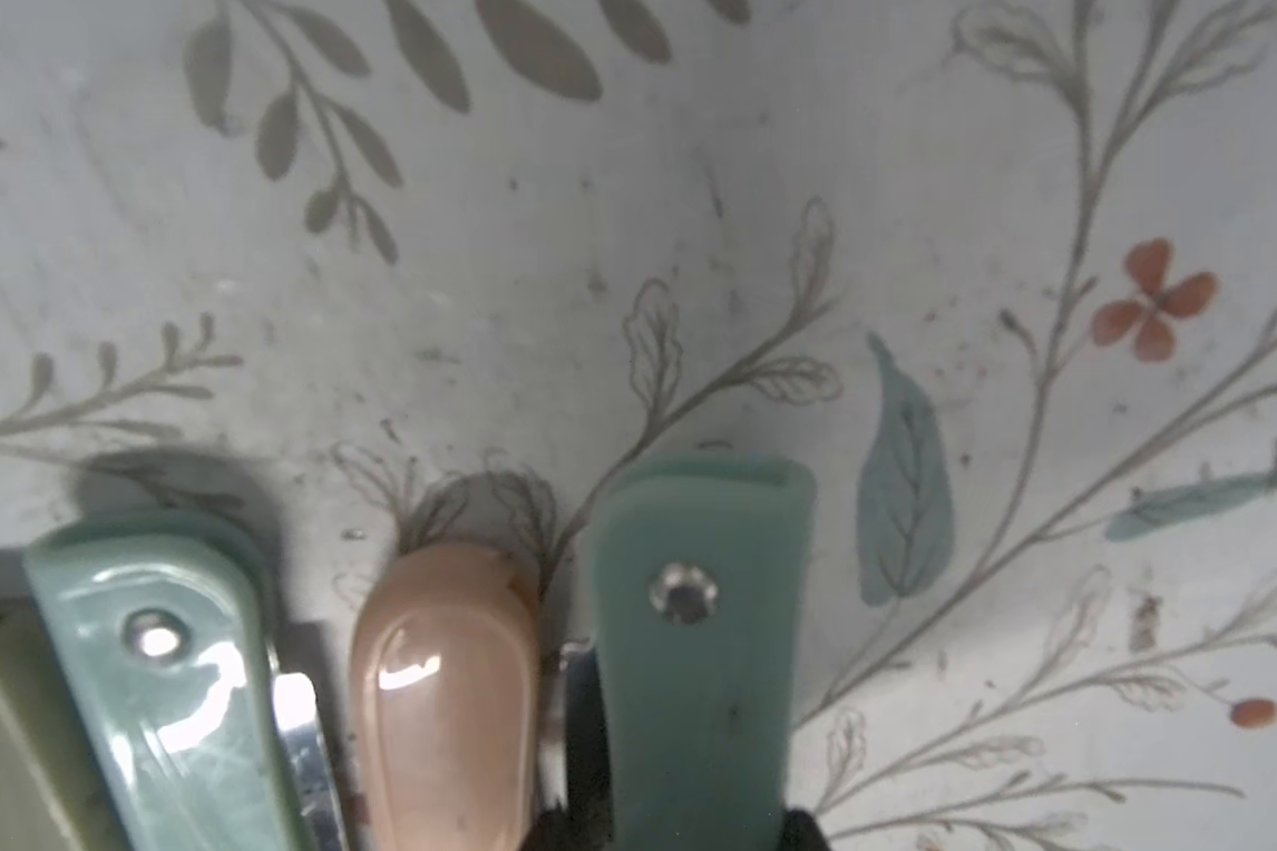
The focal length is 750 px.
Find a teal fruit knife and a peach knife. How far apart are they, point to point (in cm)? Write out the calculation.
Teal fruit knife: pixel (694, 654), depth: about 7.6 cm
Peach knife: pixel (444, 698), depth: about 8.8 cm
Gap in the image plane: about 3.0 cm
Depth gap = 8.8 - 7.6 = 1.2 cm
Total distance = sqrt(gap in the image plane^2 + depth gap^2) = sqrt(3.0^2 + 1.2^2) = 3.2 cm
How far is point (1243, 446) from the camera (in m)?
0.097
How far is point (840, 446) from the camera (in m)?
0.092
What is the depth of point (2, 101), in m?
0.070
